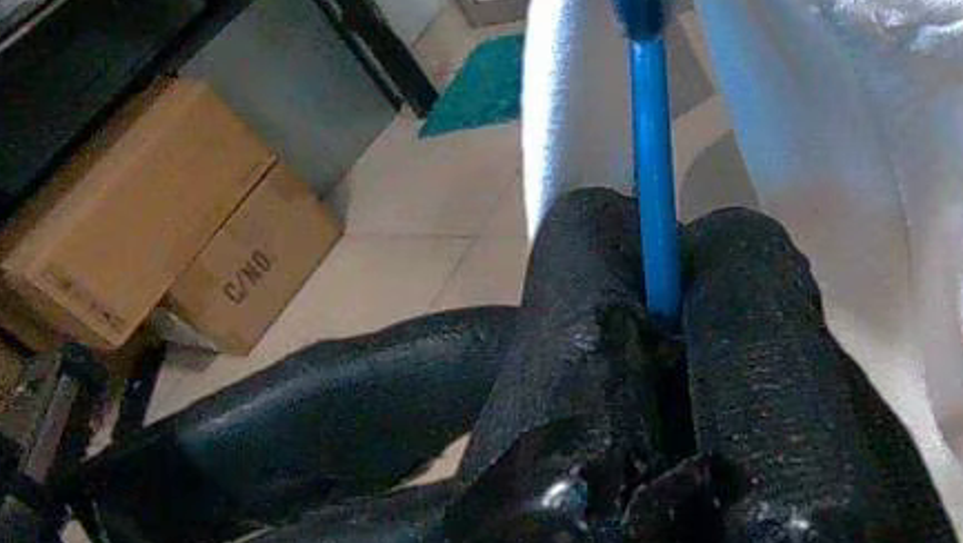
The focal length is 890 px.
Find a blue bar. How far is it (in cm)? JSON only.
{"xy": [646, 54], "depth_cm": 8.0}
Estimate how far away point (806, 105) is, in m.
0.141
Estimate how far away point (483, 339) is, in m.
0.157
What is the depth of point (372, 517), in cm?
10.6
